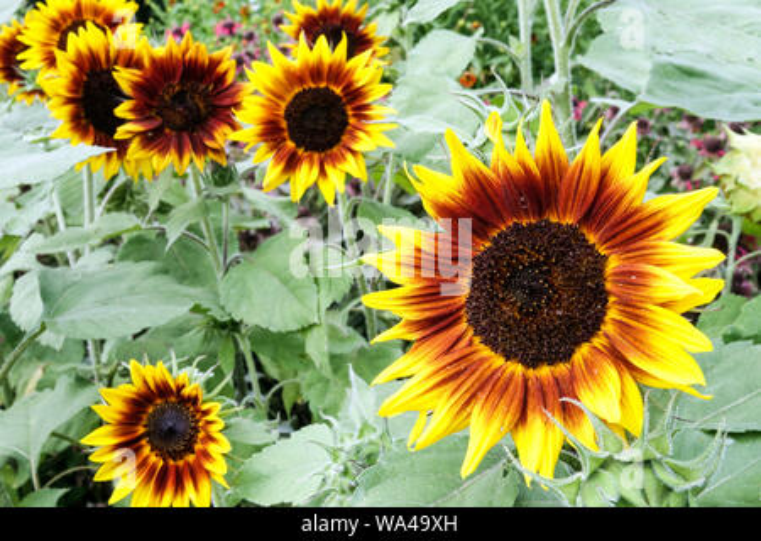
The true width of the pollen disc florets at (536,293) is 6 cm.
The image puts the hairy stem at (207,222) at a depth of 83 cm.
